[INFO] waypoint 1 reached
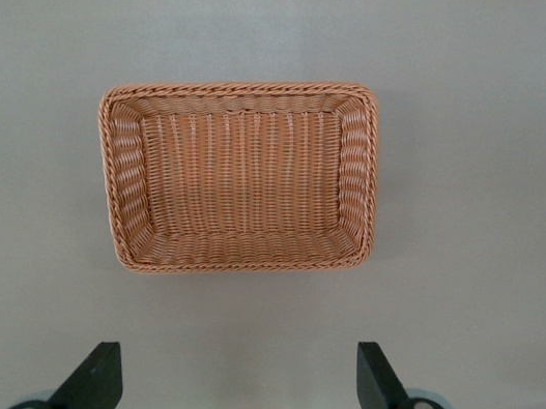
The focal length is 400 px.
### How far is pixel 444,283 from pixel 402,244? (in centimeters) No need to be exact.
Around 10 centimeters.

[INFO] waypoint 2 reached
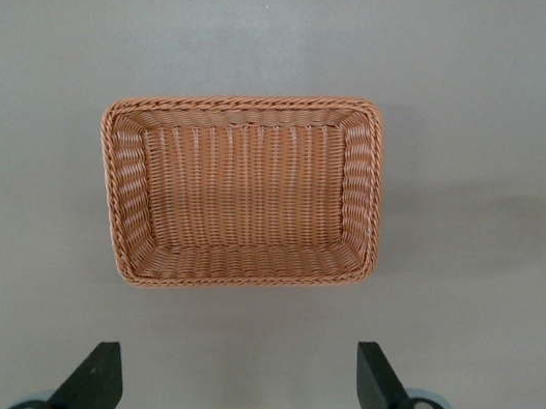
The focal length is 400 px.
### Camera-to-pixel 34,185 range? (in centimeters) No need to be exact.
Around 55 centimeters.

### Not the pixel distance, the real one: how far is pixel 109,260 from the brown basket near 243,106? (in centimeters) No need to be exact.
Around 30 centimeters.

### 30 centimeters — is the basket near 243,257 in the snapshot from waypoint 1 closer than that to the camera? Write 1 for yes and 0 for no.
0

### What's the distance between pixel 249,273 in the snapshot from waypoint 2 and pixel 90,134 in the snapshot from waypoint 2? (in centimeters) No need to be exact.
Around 29 centimeters.

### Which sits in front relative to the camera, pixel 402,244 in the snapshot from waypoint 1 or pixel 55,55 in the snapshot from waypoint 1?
Pixel 55,55 in the snapshot from waypoint 1.

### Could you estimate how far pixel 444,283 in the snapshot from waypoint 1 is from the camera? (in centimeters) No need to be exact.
Around 63 centimeters.

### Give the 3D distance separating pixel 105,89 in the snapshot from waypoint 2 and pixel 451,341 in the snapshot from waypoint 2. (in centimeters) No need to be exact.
Around 63 centimeters.

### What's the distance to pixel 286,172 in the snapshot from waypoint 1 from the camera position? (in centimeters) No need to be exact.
Around 57 centimeters.

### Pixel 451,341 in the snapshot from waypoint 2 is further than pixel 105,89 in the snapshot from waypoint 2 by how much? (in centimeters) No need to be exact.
Around 12 centimeters.

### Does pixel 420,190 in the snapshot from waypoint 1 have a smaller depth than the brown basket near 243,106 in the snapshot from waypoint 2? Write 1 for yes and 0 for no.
0

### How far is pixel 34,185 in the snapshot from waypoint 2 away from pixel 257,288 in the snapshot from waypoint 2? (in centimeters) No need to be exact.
Around 35 centimeters.

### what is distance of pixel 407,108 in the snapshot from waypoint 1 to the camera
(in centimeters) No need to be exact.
Around 56 centimeters.

